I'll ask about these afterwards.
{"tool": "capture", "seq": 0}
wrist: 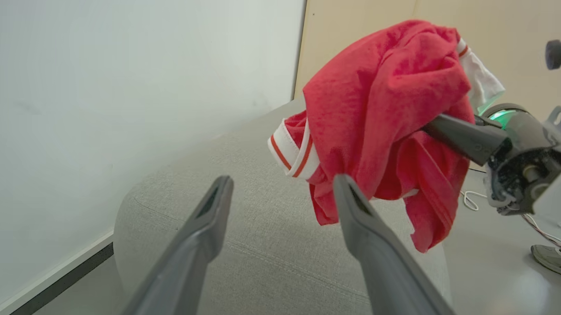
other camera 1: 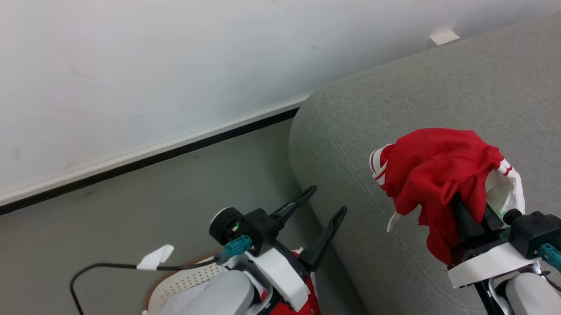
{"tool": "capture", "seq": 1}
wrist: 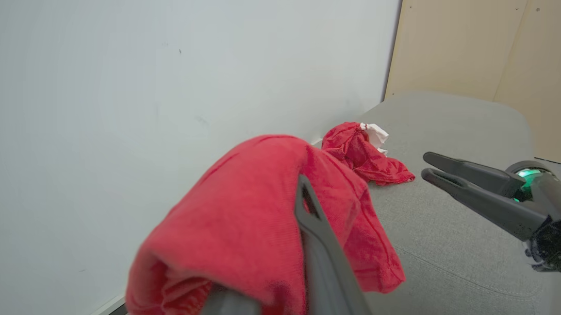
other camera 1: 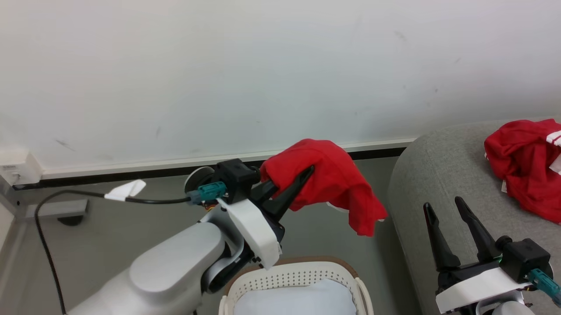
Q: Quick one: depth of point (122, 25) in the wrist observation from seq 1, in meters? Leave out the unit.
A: 0.459
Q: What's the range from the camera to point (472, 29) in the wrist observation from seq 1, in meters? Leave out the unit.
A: 1.170
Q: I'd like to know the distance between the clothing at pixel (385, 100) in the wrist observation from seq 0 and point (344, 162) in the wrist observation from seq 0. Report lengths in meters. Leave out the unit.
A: 0.049
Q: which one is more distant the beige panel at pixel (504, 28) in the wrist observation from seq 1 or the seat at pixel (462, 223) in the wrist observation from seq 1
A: beige panel
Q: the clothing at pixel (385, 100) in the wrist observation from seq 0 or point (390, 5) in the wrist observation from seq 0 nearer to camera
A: clothing at pixel (385, 100) in the wrist observation from seq 0
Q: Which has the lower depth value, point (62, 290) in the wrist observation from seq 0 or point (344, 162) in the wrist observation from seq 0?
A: point (344, 162) in the wrist observation from seq 0
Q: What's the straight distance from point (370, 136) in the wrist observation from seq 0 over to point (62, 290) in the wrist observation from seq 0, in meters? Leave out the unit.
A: 0.776
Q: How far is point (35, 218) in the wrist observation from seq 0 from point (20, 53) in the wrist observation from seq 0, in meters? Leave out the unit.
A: 0.319
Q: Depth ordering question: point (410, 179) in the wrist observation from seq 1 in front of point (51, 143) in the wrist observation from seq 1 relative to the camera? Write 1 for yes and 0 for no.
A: 0
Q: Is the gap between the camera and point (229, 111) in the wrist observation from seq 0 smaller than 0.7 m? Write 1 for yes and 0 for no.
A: 0
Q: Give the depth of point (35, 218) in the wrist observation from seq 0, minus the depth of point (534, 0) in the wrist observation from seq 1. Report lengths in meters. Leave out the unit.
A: -0.508
